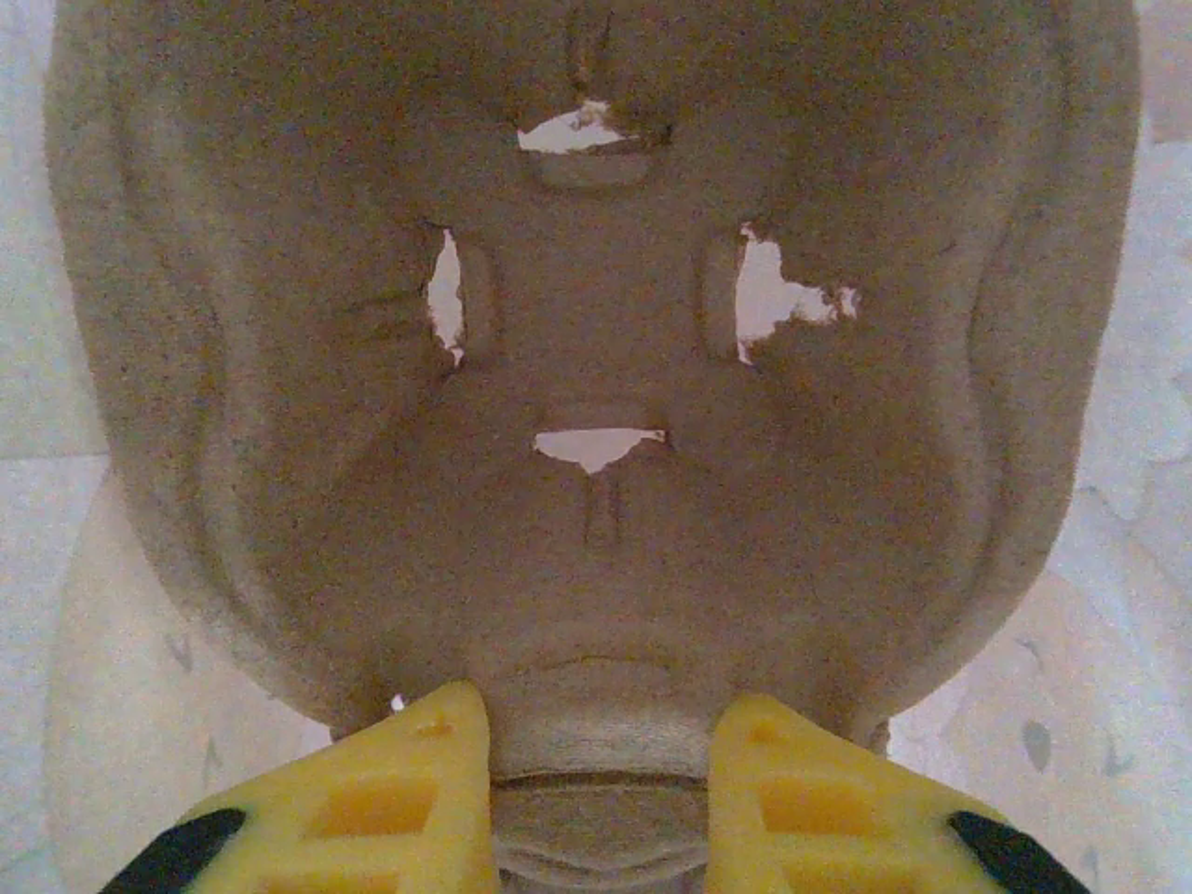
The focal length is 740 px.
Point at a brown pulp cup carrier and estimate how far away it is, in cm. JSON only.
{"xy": [596, 373], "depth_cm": 12.2}
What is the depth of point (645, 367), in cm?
12.1
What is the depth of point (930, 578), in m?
0.083
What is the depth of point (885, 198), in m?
0.087
